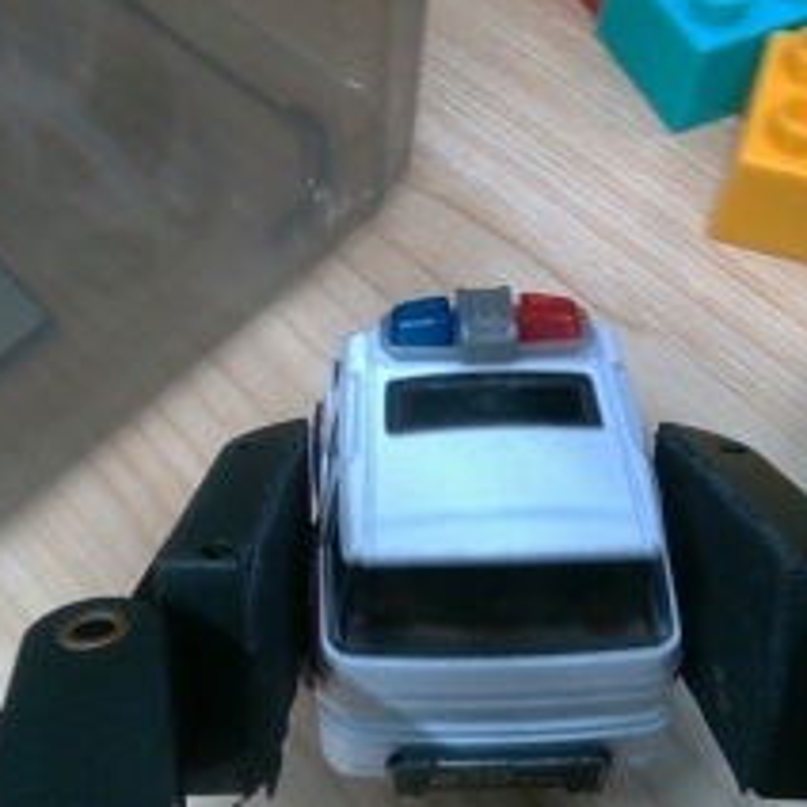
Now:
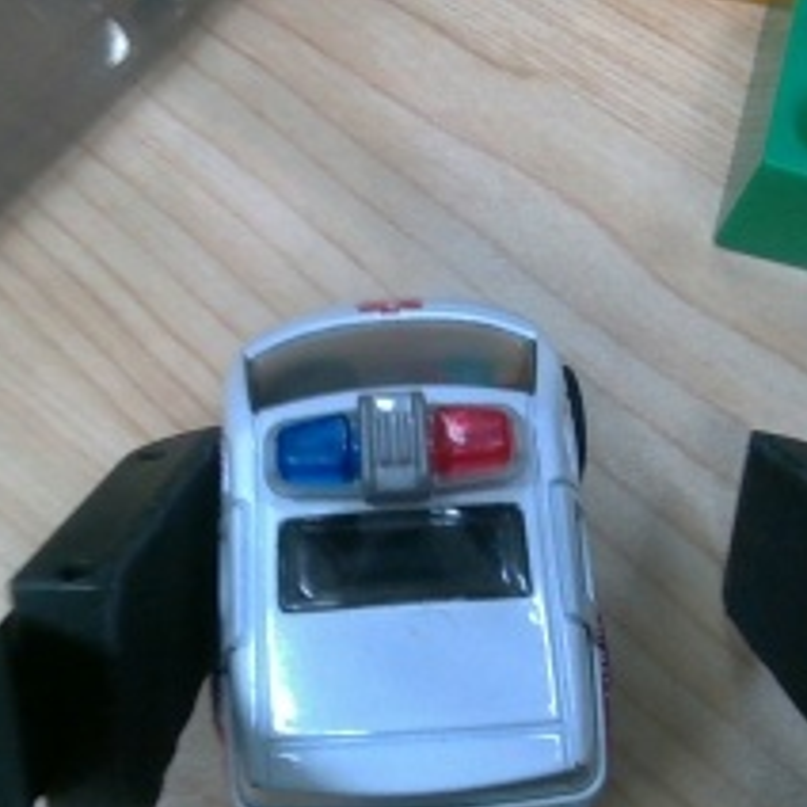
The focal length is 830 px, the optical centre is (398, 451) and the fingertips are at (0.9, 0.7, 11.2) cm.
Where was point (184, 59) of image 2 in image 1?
[315, 282]
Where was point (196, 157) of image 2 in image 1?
[313, 377]
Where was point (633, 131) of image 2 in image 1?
[739, 397]
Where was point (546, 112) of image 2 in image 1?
[654, 368]
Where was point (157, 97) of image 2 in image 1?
[285, 316]
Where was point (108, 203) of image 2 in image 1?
[226, 415]
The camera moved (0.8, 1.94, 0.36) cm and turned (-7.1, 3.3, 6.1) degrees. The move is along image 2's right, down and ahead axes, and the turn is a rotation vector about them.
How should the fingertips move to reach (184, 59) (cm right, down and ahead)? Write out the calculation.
Match in image 1: (315, 282)
Lens distortion: small
Without the rotation = (315, 282) rotated by (7.1, -3.3, -6.1) degrees = (239, 183)
Shift in y = 183 - 59 = 124 px
Pixels from centre = 183 - 451 = -268 px
Depth = (focal length * move down - pixels from centre * move ahead) / shift = (830 * 1.94 - (-268) * 0.36) / 124 = (1610.2 - (-96.48)) / 124 = 1706.68 / 124 = 13.8 cm
Right of the camera = (x - centre x) * depth / focal length = (184 - 398) * 13.8 / 830 = -3.6 cm
Down from the camera = (y - centre y) * depth / focal length = (59 - 451) * 13.8 / 830 = -6.5 cm
Offset = (right, down, depth) - fingertips = (-3.6, -6.5, 13.8) - (0.9, 0.7, 11.2) = (-4.5, -7.2, 2.6) cm
Between the fingers? no
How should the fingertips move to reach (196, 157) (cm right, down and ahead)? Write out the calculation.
Match in image 1: (313, 377)
Lens distortion: small
Without the rotation = (313, 377) rotated by (7.1, -3.3, -6.1) degrees = (249, 283)
Shift in y = 283 - 157 = 126 px
Pixels from centre = 283 - 451 = -168 px
Depth = (focal length * move down - pixels from centre * move ahead) / shift = (830 * 1.94 - (-168) * 0.36) / 126 = (1610.2 - (-60.48)) / 126 = 1670.68 / 126 = 13.3 cm
Right of the camera = (x - centre x) * depth / focal length = (196 - 398) * 13.3 / 830 = -3.2 cm
Down from the camera = (y - centre y) * depth / focal length = (157 - 451) * 13.3 / 830 = -4.7 cm
Offset = (right, down, depth) - fingertips = (-3.2, -4.7, 13.3) - (0.9, 0.7, 11.2) = (-4.1, -5.4, 2.1) cm
Between the fingers? no
